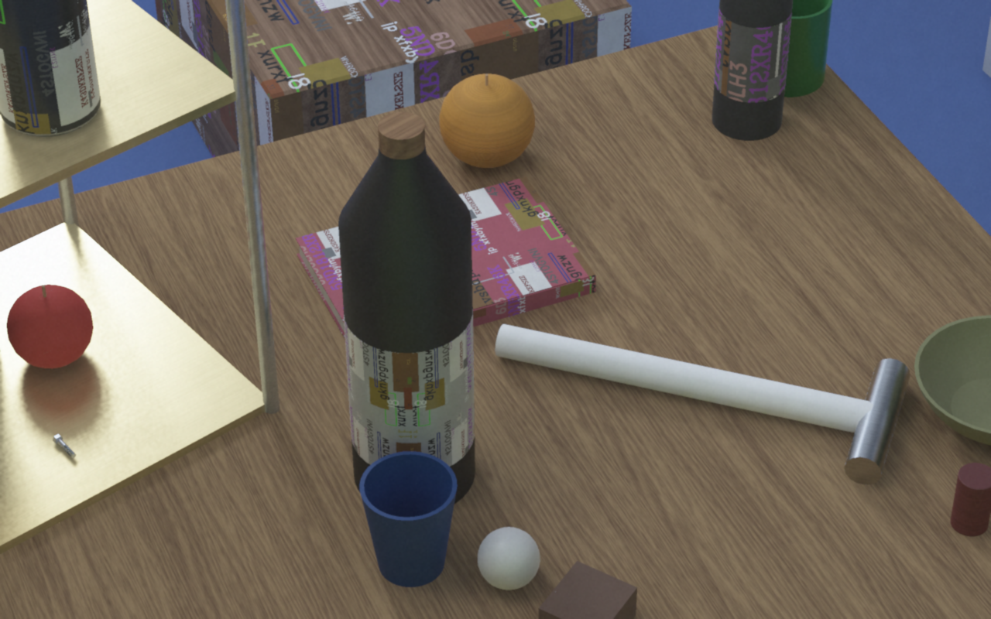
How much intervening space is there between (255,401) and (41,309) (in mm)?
172

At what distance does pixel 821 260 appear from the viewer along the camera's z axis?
1919mm

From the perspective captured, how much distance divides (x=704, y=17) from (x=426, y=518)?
7.460ft

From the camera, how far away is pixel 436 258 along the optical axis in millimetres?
1560

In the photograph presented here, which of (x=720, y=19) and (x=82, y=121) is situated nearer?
(x=82, y=121)

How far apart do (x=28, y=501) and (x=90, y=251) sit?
0.28m

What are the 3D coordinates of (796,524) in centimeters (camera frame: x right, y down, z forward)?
(21.2, 15.2, 169.9)

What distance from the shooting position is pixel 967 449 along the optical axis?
5.757ft

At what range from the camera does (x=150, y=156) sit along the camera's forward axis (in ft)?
11.48

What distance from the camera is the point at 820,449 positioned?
5.762 feet

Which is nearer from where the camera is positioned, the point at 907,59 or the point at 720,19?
the point at 720,19

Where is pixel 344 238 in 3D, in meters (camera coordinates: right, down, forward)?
(-0.098, -0.046, 1.573)

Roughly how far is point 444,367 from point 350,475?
0.513ft

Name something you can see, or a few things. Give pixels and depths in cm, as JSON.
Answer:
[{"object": "ball", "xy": [509, 558], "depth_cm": 162.5}, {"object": "cylinder", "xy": [972, 500], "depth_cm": 166.5}]

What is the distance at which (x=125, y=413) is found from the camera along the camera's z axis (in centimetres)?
177.7

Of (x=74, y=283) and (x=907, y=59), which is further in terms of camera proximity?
(x=907, y=59)

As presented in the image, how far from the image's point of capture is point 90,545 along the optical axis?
1.69m

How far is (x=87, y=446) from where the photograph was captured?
175.1cm
